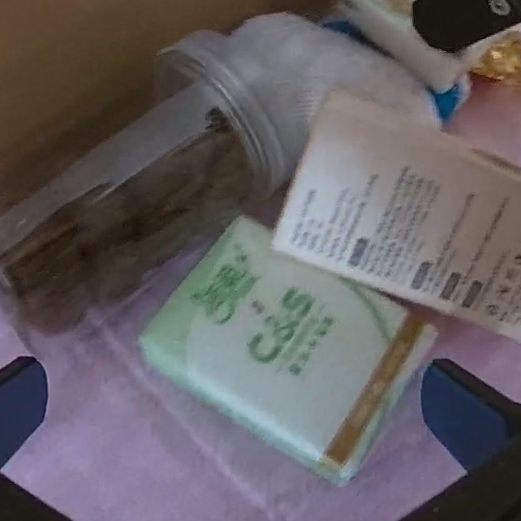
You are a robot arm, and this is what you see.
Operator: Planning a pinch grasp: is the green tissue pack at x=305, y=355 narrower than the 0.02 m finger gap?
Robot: No.
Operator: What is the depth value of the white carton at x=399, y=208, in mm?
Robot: About 137 mm.
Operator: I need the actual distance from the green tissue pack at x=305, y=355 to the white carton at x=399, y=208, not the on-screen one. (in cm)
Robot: About 4.1 cm.
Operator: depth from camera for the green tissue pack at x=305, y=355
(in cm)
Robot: About 14.1 cm.
